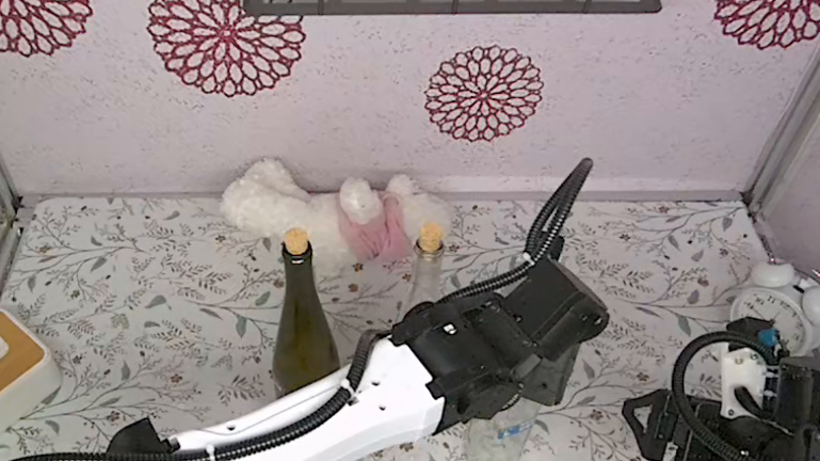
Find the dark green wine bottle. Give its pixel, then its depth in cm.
(301, 333), 81.9 cm
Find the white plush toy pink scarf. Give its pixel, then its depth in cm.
(360, 223), 105.5 cm
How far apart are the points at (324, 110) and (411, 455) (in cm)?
51.6
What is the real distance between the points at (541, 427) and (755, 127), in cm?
58.8
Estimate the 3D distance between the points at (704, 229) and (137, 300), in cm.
84.7
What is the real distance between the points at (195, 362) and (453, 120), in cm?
51.7
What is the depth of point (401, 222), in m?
1.09
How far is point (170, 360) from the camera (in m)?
1.05
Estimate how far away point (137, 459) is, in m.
0.48
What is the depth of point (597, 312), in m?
0.60
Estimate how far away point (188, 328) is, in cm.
108.2
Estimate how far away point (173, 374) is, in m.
1.04
